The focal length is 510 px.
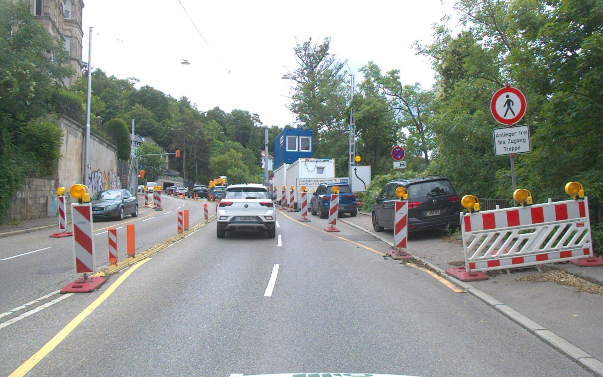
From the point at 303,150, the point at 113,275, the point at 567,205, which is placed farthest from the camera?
the point at 303,150

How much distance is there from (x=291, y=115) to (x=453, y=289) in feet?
154

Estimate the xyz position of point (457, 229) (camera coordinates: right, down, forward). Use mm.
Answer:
(3855, 1064, 12944)

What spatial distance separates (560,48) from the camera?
389 inches

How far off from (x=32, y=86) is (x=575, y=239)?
18.3 m

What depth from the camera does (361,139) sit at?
42658 mm

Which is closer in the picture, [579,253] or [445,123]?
[579,253]

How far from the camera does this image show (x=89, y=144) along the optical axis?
94.8ft

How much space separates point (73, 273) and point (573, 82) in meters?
10.4

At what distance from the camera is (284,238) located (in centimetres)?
1507

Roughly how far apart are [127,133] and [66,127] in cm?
3050

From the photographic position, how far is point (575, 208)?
27.4 feet

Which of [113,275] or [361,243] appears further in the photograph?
[361,243]

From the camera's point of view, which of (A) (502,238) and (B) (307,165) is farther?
(B) (307,165)

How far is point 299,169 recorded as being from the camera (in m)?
34.4

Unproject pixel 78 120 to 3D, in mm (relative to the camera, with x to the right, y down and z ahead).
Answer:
(-14051, -3810, 31267)

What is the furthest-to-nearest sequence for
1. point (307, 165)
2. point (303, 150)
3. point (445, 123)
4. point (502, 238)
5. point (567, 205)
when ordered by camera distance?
point (303, 150), point (307, 165), point (445, 123), point (502, 238), point (567, 205)

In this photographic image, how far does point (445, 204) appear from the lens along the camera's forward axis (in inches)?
550

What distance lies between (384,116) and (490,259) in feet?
98.5

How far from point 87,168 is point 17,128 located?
14.9 feet

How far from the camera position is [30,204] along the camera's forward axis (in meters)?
22.0

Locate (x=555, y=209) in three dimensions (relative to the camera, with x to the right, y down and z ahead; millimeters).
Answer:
(4091, 378, 8344)

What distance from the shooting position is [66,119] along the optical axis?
1011 inches
